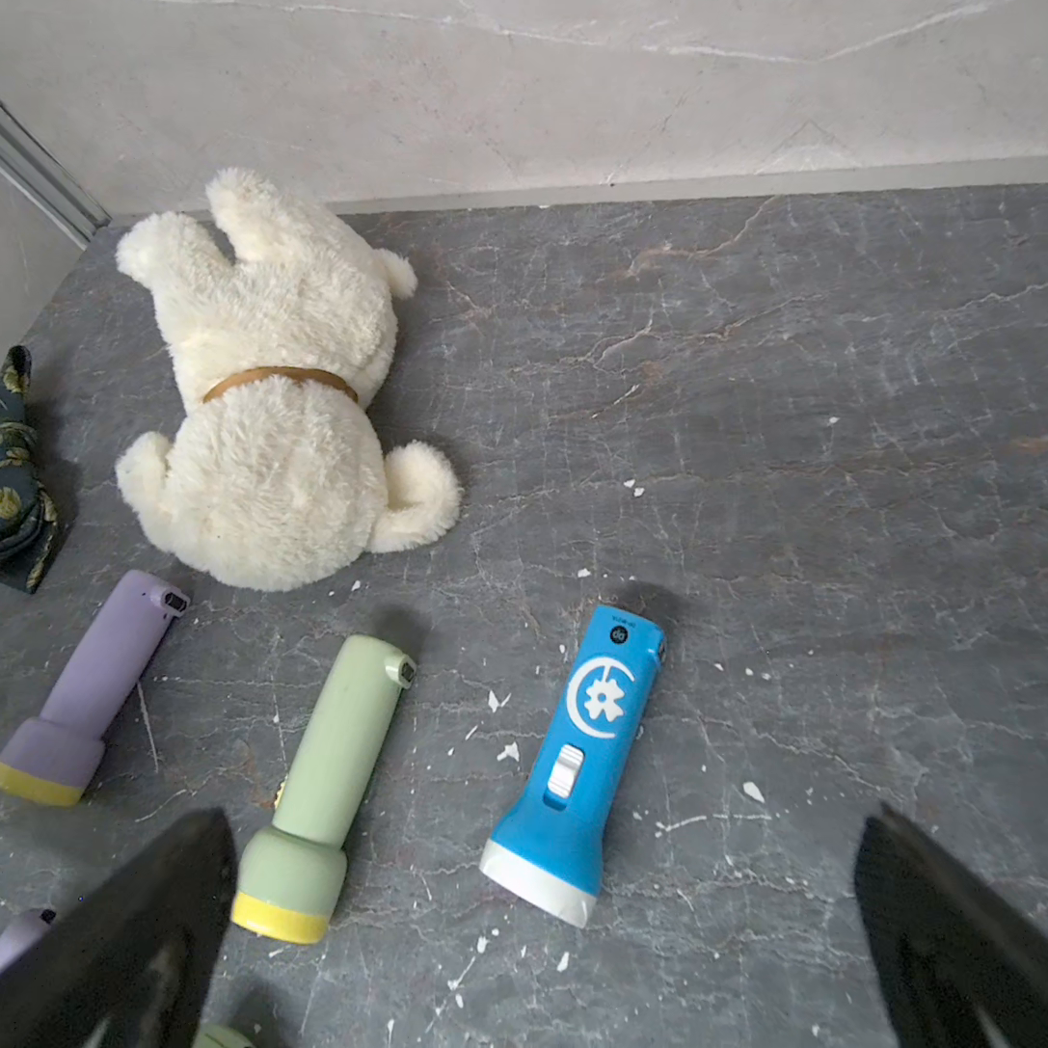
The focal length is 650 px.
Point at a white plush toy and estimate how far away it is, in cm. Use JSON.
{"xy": [268, 496], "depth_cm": 31.8}
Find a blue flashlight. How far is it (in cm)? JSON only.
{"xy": [544, 852], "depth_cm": 24.7}
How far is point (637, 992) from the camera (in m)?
0.25
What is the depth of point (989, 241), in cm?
35.8
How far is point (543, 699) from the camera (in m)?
0.32
